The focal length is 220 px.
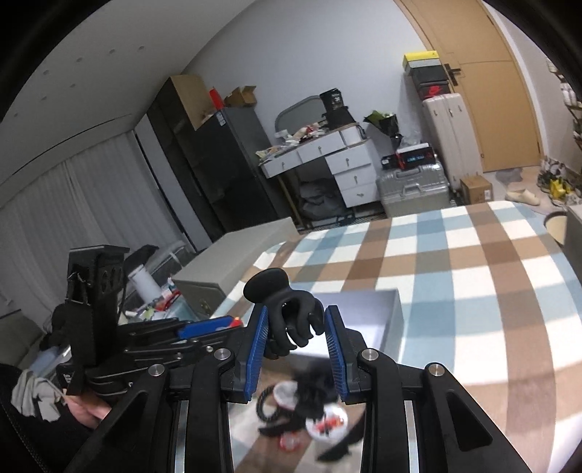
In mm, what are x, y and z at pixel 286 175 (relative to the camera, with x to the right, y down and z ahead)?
(-109, -785, 2174)

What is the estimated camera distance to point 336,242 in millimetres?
544

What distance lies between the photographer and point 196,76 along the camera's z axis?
194.9 cm

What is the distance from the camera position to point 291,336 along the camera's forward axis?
122 millimetres

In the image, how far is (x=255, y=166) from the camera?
1.98 meters

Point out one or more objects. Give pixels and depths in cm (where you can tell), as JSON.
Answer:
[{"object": "door", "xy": [496, 103]}, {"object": "box", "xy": [378, 309], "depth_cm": 25.5}]

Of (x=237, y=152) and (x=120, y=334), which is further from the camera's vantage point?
(x=237, y=152)

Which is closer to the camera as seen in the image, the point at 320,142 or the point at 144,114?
the point at 320,142

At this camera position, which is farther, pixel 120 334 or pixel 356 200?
pixel 356 200

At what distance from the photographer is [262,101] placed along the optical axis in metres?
1.96

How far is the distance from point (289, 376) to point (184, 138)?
2736 millimetres

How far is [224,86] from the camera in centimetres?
199.5

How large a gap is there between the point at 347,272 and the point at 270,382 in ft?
0.79

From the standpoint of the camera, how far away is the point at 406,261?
1.185ft

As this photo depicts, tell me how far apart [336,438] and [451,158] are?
160.3 cm

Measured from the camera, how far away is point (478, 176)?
1.05 metres

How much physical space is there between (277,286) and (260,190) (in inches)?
79.97

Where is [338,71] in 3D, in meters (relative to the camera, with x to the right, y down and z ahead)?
(0.369, -1.616, 1.487)
